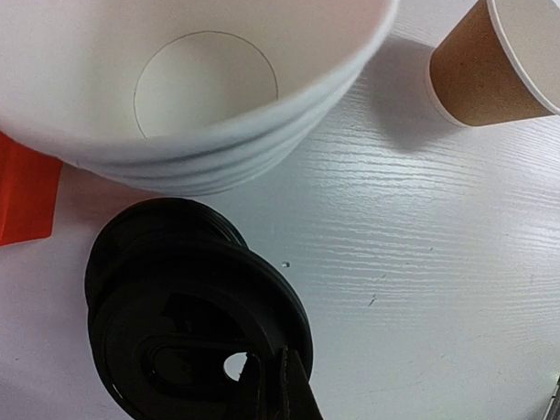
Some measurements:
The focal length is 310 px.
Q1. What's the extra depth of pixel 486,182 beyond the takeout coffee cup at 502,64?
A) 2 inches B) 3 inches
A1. B

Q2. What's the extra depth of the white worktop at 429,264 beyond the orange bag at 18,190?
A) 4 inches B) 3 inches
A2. B

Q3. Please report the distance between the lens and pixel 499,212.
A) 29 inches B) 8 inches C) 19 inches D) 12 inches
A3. B

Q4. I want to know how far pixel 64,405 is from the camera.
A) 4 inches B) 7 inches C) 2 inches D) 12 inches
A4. B

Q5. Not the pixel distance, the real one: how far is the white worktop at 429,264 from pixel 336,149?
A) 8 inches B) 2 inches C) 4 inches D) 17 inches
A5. C

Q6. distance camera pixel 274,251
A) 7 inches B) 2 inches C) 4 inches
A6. A

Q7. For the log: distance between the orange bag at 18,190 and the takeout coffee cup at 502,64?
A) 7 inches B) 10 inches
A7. B

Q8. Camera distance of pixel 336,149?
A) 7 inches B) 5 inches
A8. A

